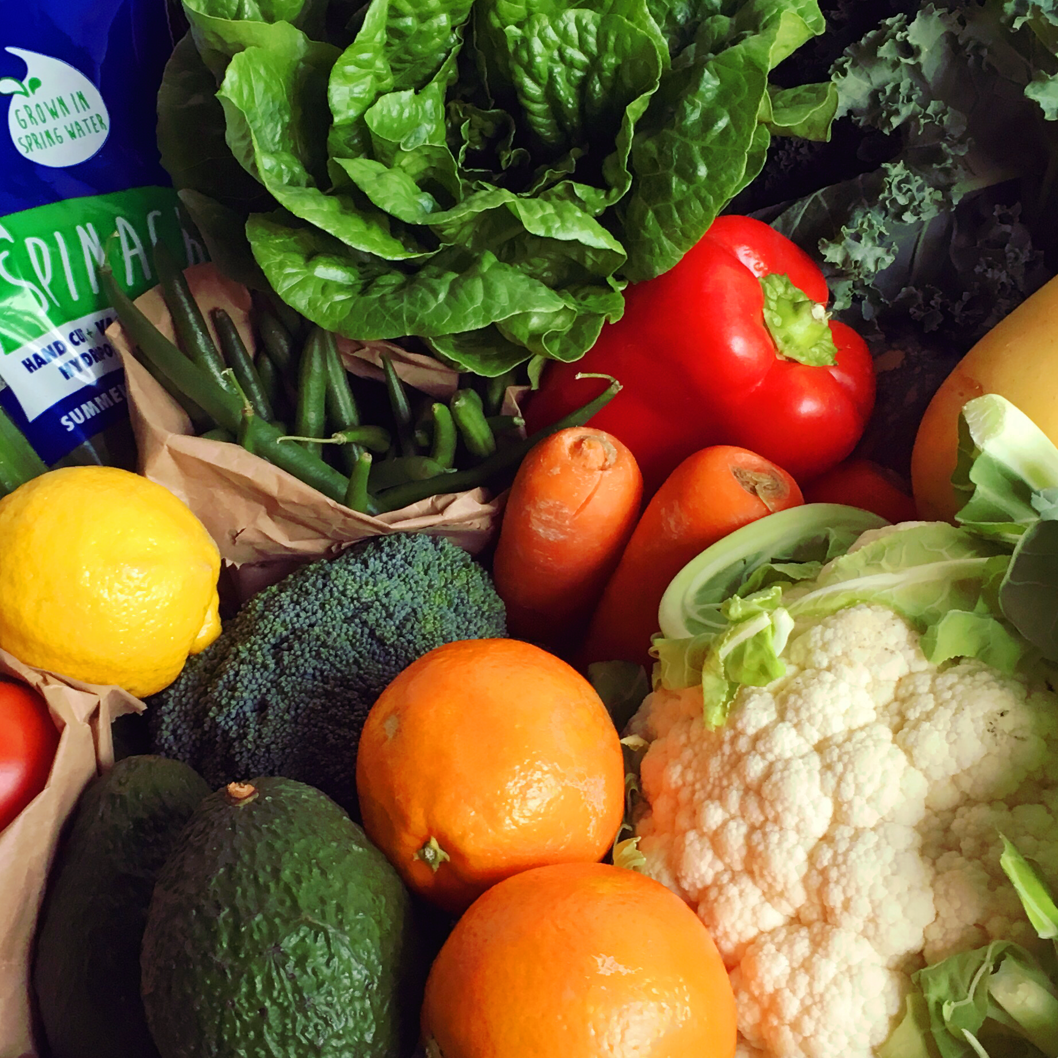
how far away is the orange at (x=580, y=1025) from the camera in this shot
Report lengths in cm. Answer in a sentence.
In this image, the depth of the orange at (x=580, y=1025) is roughly 43 centimeters.
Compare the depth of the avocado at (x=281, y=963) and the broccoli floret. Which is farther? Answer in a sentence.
Between the avocado at (x=281, y=963) and the broccoli floret, the object deeper in the scene is the broccoli floret.
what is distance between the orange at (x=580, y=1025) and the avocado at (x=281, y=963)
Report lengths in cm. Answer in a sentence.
The real-world distance between the orange at (x=580, y=1025) and the avocado at (x=281, y=963) is approximately 7 centimeters.
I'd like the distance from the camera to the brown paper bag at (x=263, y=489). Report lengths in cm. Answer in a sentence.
The distance between the lens and the brown paper bag at (x=263, y=489) is 59 centimeters.
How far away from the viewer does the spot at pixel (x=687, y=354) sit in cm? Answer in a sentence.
The z-distance from the camera to the spot at pixel (x=687, y=354) is 60 centimeters.
